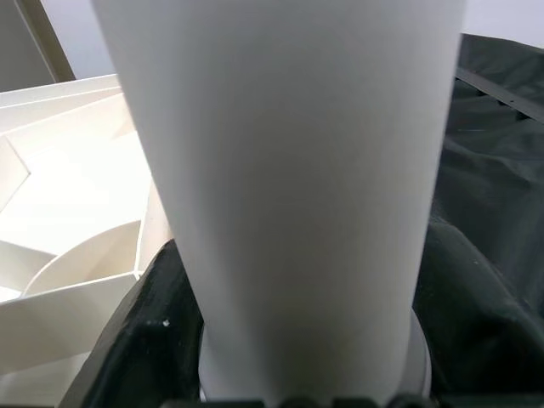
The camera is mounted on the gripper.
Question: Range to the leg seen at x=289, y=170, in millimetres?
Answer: 47 mm

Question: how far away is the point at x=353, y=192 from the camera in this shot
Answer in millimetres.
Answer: 50 mm

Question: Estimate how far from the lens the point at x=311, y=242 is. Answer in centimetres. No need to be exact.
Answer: 5 cm

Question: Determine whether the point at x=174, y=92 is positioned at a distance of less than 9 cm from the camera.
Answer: Yes

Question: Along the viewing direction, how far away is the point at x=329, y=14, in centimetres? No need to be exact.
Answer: 4 cm

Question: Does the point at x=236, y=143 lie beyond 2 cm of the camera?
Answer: Yes

